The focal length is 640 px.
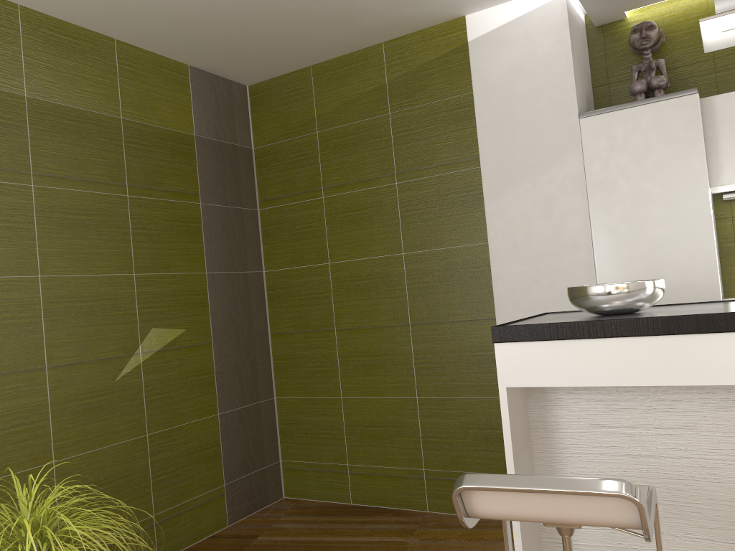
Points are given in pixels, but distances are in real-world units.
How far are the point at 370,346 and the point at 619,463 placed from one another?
77.0 inches

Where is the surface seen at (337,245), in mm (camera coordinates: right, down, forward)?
(-184, -184, 3940)

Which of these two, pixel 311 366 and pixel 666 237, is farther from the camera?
pixel 311 366

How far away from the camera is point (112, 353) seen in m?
3.17

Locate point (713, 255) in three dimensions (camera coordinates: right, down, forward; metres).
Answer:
(1.58, -0.09, 2.91)

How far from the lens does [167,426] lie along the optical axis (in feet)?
11.2

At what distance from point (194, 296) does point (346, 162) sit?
1.21m

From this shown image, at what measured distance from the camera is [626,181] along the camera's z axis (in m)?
3.09

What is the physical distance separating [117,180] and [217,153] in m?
0.80

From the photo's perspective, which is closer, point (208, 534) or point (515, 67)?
point (515, 67)

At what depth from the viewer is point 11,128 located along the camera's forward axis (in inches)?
112

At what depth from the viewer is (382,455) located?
3808 mm

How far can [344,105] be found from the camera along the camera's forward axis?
3895 millimetres

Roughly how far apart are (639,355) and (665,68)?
83.5 inches

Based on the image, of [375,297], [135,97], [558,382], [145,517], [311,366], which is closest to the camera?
[558,382]

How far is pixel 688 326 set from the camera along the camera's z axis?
5.76ft

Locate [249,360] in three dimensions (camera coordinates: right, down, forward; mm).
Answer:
(-747, 538, 4029)

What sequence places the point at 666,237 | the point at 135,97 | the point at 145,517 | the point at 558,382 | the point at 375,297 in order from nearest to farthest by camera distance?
the point at 558,382 < the point at 666,237 < the point at 145,517 < the point at 135,97 < the point at 375,297

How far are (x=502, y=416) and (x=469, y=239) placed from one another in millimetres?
1610

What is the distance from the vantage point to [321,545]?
3.31 meters

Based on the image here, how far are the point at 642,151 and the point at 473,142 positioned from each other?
0.87 m

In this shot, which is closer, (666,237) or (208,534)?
(666,237)

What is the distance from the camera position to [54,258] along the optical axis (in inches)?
116
